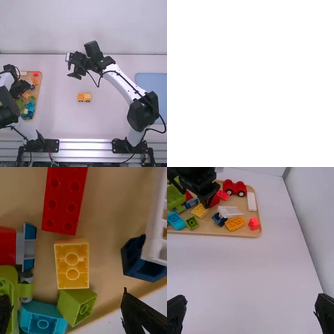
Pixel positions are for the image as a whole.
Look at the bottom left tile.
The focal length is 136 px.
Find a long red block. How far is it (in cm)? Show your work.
Position in the image: (63, 205)
Edge pixels: (44, 197), (81, 201)
Size in the image = sqrt((81 - 44)^2 + (201 - 197)^2) = 37 px
True size ≈ 3.2 cm
Distance from the camera = focal length * true size / size in the image = 136 * 3.2 / 37 = 11.8 cm
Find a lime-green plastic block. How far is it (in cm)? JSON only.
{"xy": [71, 305], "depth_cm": 14.3}
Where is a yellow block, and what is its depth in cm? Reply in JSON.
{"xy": [72, 277], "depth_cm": 13.6}
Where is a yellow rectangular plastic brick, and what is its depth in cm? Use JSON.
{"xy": [72, 266], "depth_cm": 13.2}
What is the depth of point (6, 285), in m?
0.138
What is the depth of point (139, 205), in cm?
13.3
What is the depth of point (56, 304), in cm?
17.4
